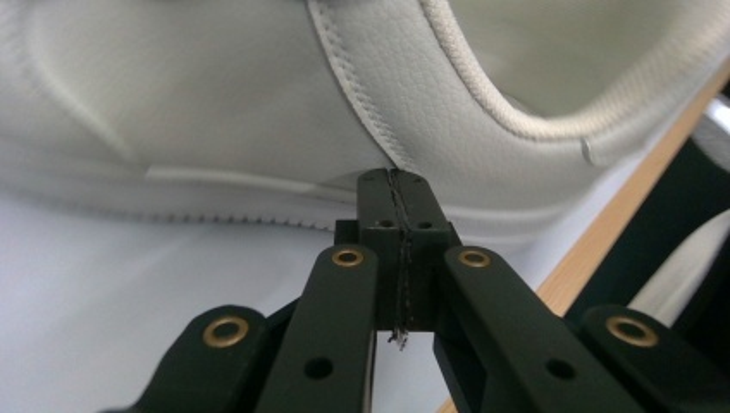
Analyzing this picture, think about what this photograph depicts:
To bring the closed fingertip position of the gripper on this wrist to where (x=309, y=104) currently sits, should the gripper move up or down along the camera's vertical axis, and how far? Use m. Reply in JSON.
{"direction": "up", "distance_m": 0.027}

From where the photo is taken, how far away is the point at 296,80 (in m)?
0.110

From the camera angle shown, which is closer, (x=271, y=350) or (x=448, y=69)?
(x=271, y=350)

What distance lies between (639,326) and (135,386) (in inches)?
5.22

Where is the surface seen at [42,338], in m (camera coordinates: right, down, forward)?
(-0.099, 0.040, 0.114)

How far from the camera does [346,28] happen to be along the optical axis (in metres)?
0.086

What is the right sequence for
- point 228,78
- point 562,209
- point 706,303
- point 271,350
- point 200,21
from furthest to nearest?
point 706,303 > point 562,209 > point 228,78 > point 200,21 > point 271,350

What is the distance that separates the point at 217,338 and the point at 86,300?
0.296 feet

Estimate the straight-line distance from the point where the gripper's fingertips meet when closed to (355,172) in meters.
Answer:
0.019

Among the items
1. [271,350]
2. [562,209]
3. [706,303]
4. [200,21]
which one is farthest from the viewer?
[706,303]

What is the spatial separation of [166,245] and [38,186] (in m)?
0.046

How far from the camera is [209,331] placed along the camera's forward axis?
0.060m

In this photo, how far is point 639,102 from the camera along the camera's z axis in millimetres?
134

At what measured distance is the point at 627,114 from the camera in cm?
13.6

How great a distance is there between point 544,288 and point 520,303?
0.389 feet

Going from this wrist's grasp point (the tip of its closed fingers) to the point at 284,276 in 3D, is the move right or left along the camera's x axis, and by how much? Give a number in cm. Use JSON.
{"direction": "left", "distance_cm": 3.4}

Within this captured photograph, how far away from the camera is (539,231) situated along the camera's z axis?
0.560 feet

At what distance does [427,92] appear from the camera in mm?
104

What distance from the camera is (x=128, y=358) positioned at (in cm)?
11.7

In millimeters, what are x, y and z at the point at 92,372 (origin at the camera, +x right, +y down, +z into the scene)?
(-84, 51, 114)

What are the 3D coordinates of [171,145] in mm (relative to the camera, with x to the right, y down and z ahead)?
(-62, -20, 119)

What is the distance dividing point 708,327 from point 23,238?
14.41 inches

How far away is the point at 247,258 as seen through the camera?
138 mm

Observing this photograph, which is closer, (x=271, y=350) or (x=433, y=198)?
(x=271, y=350)

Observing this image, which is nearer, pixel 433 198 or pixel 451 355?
pixel 451 355

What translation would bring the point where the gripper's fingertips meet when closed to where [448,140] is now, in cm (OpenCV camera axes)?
(2.0, -1.5, 0.2)

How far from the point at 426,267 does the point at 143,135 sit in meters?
0.095
